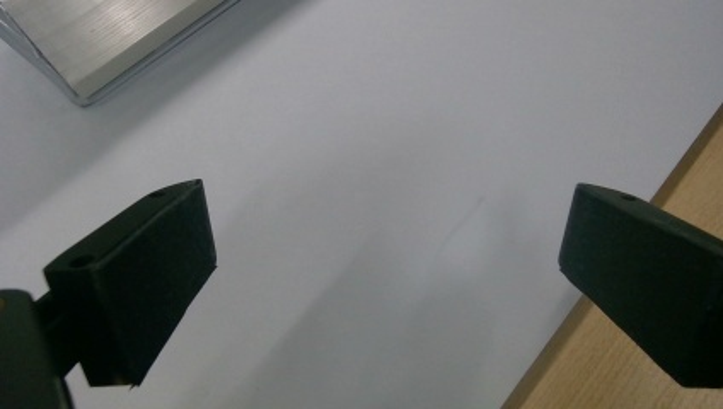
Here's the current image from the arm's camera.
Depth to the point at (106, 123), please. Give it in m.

0.203 m.

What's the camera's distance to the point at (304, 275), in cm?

13.9 cm.

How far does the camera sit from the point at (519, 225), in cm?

13.5 cm.

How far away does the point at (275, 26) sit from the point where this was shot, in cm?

22.2 cm.

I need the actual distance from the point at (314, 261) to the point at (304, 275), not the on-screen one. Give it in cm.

0.6 cm.

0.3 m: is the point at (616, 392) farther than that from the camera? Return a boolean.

False

